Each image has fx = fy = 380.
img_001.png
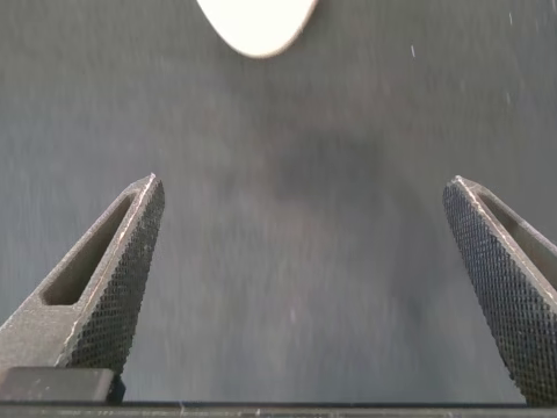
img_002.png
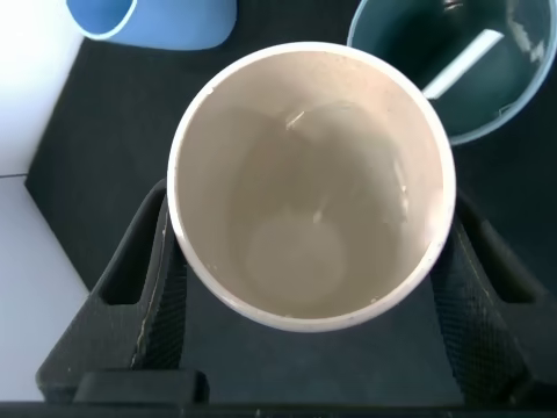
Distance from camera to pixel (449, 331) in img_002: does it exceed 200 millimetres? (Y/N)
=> N
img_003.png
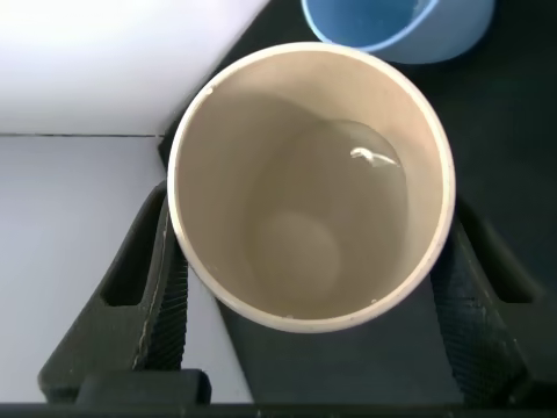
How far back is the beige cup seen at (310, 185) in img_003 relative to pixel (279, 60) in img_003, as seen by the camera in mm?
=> About 38 millimetres further away.
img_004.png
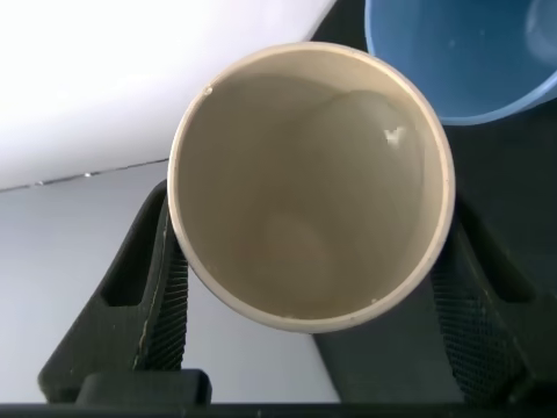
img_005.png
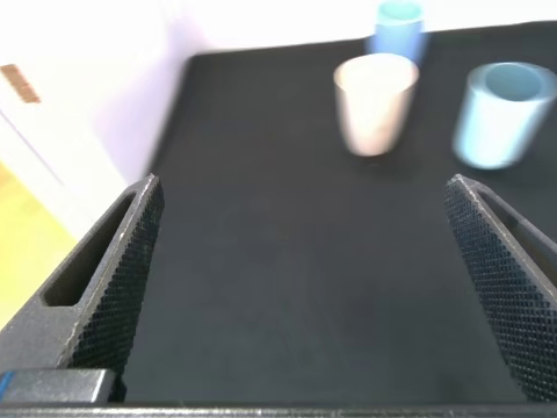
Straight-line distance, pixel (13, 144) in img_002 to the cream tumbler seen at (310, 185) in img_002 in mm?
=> Just about 473 millimetres.
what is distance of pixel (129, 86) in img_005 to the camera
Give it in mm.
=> Looks like 514 millimetres.
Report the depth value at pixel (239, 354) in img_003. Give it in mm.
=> The depth is 437 millimetres.
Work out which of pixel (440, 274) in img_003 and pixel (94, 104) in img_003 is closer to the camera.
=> Pixel (440, 274) in img_003, it seems.
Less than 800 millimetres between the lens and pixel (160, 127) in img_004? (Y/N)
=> Y
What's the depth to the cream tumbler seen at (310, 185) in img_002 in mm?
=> Estimated at 139 millimetres.
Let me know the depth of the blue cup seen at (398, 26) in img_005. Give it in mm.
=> About 483 millimetres.
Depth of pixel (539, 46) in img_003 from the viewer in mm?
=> Close to 211 millimetres.
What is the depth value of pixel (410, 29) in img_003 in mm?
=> Its depth is about 156 millimetres.
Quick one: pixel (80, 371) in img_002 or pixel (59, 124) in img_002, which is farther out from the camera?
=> Pixel (59, 124) in img_002 is further.
